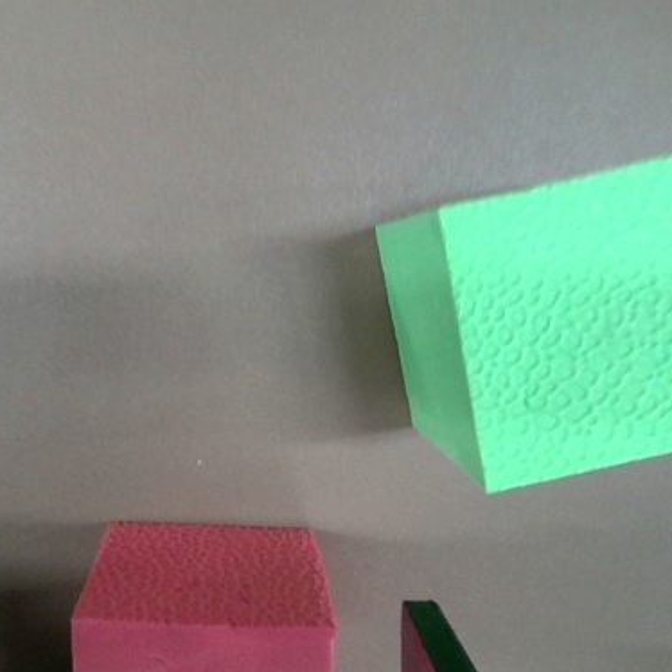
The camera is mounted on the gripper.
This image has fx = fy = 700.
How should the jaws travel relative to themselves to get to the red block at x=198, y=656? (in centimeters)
0.1 centimeters to the right, then 0.0 centimeters down, then 1.8 centimeters back

